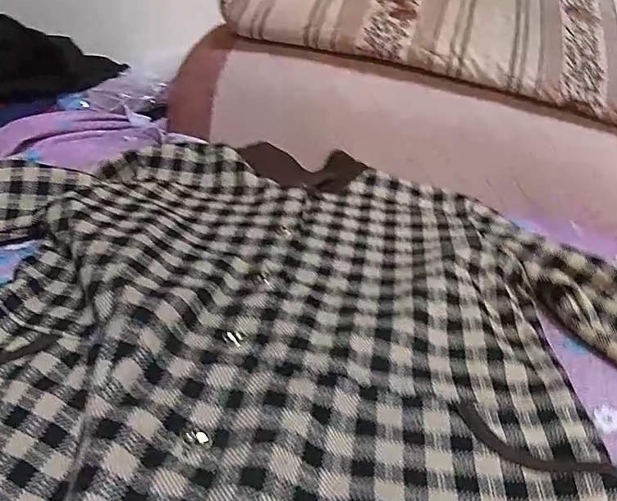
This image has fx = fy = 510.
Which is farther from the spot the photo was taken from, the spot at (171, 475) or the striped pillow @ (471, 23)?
the striped pillow @ (471, 23)
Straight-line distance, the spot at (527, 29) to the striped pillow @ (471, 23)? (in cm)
8.0 centimetres
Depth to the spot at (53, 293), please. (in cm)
33.6 centimetres
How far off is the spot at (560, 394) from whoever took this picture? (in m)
0.271 metres
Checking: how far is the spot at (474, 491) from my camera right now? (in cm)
20.8 centimetres
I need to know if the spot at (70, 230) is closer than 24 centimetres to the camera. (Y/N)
N
